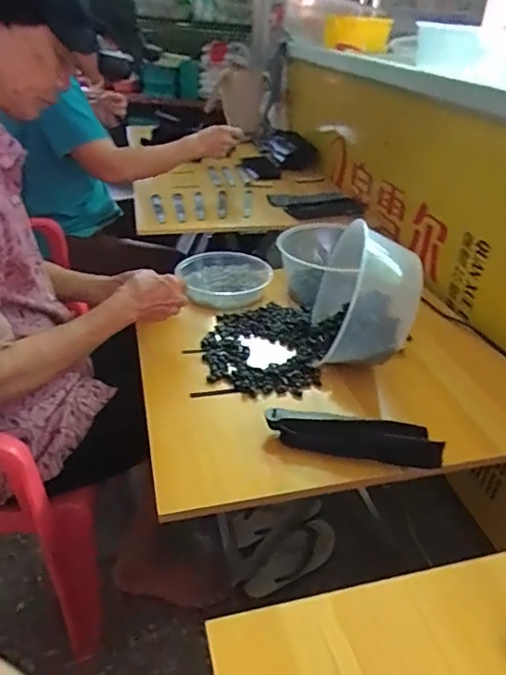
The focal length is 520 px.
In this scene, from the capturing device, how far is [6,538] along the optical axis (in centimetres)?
112.6

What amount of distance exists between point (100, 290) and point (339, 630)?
2.470 ft

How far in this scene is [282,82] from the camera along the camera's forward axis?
2119 mm

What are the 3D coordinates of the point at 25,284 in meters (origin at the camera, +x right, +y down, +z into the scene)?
(-0.349, -0.082, 0.800)

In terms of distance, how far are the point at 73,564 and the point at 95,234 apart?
957 millimetres

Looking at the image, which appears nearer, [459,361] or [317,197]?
[459,361]

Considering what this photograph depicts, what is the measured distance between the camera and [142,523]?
1.123 metres

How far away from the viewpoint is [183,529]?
111.8cm

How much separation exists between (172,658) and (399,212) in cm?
112.5

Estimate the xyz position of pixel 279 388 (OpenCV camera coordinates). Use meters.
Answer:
(0.040, 0.078, 0.791)

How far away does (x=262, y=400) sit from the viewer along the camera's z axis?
30.56 inches

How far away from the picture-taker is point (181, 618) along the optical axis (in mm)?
1048

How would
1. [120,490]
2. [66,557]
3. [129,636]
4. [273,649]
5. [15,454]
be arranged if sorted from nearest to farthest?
1. [273,649]
2. [15,454]
3. [66,557]
4. [129,636]
5. [120,490]

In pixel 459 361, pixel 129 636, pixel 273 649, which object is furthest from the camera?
pixel 129 636

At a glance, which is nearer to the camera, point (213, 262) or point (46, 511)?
point (46, 511)

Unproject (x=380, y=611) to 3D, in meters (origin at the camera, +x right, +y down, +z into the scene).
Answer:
(0.109, 0.234, 0.445)

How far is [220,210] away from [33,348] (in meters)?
0.817

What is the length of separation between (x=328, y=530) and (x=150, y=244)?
0.938 meters

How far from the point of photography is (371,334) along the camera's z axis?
0.820 metres

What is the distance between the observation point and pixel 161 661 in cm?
102.6

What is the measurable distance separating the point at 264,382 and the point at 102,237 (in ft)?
2.870

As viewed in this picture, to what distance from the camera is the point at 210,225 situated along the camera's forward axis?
130.7 cm
